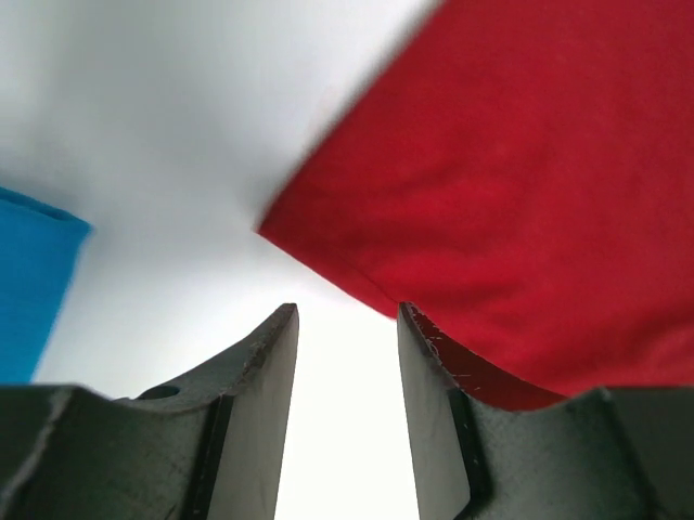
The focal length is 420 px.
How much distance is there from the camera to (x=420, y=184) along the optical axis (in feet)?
0.571

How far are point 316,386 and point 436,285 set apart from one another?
7.3 centimetres

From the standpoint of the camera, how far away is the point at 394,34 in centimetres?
15.4

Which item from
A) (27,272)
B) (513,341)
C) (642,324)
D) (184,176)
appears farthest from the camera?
(642,324)

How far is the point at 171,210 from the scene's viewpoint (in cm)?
14.7

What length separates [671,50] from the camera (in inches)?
7.85

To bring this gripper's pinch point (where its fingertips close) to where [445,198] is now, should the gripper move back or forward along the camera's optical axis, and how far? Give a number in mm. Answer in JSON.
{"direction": "forward", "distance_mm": 30}

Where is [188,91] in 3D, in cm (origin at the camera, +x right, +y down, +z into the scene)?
(-5.3, -5.5, 13.6)

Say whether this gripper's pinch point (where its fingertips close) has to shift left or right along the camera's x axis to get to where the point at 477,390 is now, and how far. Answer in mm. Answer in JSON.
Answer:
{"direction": "right", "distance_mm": 24}

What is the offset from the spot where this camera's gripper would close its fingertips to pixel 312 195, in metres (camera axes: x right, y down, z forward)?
(-0.013, -0.043, 0.013)

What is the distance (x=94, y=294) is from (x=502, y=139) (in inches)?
6.77

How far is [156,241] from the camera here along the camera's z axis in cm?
14.9

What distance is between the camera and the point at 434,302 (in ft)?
0.645

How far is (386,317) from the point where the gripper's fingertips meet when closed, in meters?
0.052

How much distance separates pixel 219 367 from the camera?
88 mm

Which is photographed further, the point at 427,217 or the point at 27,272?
the point at 427,217

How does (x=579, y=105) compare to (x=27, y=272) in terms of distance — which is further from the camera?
(x=579, y=105)

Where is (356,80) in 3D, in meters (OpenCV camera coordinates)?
(0.002, -0.067, 0.155)

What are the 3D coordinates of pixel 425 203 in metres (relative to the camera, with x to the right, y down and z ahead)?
(0.032, -0.024, 0.177)

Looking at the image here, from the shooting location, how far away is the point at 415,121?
0.542ft

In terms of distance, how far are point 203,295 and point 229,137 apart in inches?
2.38

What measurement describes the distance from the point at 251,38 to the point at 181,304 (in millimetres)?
98

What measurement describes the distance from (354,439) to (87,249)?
0.152m

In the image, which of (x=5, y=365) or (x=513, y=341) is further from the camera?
(x=513, y=341)

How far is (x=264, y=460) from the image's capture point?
9.3 cm

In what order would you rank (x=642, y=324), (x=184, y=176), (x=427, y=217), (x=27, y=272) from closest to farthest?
(x=27, y=272), (x=184, y=176), (x=427, y=217), (x=642, y=324)

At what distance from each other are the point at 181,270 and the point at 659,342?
0.302 meters
